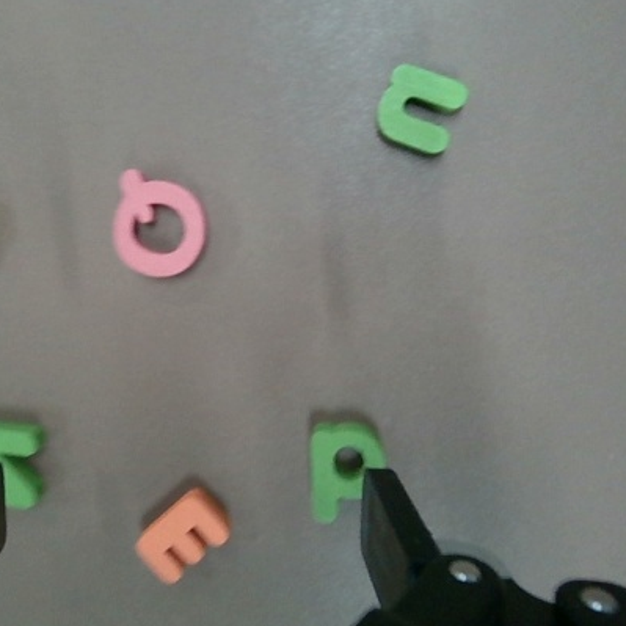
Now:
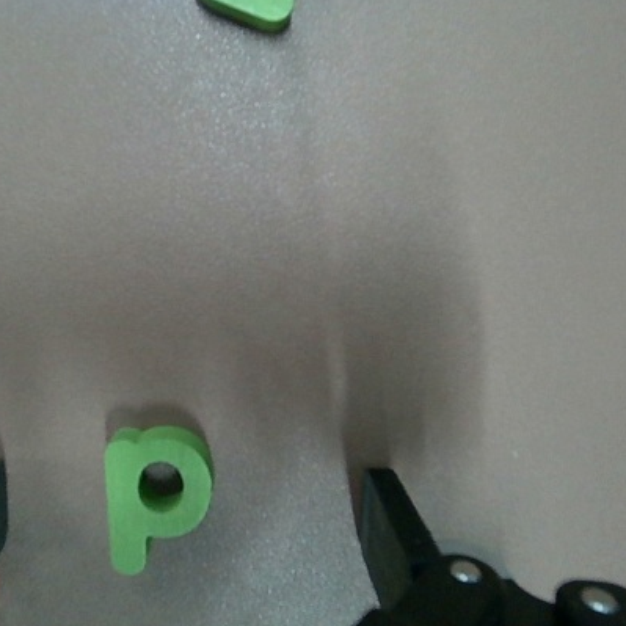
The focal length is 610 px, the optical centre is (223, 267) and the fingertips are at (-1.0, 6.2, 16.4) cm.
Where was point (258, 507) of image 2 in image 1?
[416, 482]
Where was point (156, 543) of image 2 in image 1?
[343, 502]
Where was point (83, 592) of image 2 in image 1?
[292, 533]
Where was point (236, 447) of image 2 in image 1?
[400, 440]
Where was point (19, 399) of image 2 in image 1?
[252, 400]
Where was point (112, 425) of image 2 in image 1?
[315, 420]
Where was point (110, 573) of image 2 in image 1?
[310, 521]
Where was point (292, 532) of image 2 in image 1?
[440, 501]
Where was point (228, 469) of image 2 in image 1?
[395, 455]
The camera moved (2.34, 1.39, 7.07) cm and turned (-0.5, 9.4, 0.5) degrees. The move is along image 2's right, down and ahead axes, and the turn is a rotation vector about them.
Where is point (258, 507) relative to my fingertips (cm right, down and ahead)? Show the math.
Match in image 1: (416, 482)
Lens distortion: small
Without the rotation = (416, 482) rotated by (0.5, -9.4, -0.5) degrees = (312, 467)
Parallax in x = 312 - 258 = 54 px
Pixels from centre = 312 - 223 = 89 px
Depth = (focal length * move right - pixels from centre * move ahead) / parallax = (610 * 2.34 - 89 * 7.07) / 54 = (1427.4 - 629.23) / 54 = 798.17 / 54 = 14.8 cm
Right of the camera = (x - centre x) * depth / focal length = (258 - 223) * 14.8 / 610 = 0.8 cm
Down from the camera = (y - centre y) * depth / focal length = (507 - 267) * 14.8 / 610 = 5.8 cm
From the fingertips = (right, down, depth) - fingertips = (0.8, 5.8, 14.8) - (-1.0, 6.2, 16.4) = (1.8, -0.4, -1.6) cm
If I closed now, would that point be between the fingertips? yes
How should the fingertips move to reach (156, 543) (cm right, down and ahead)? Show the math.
Match in image 1: (343, 502)
Lens distortion: small
Without the rotation = (343, 502) rotated by (0.5, -9.4, -0.5) degrees = (243, 491)
Parallax in x = 243 - 156 = 87 px
Pixels from centre = 243 - 223 = 20 px
Depth = (focal length * move right - pixels from centre * move ahead) / parallax = (610 * 2.34 - 20 * 7.07) / 87 = (1427.4 - 141.4) / 87 = 1286 / 87 = 14.8 cm
Right of the camera = (x - centre x) * depth / focal length = (156 - 223) * 14.8 / 610 = -1.6 cm
Down from the camera = (y - centre y) * depth / focal length = (543 - 267) * 14.8 / 610 = 6.7 cm
From the fingertips = (right, down, depth) - fingertips = (-1.6, 6.7, 14.8) - (-1.0, 6.2, 16.4) = (-0.6, 0.5, -1.6) cm
If I closed now, would that point be between the fingertips? yes
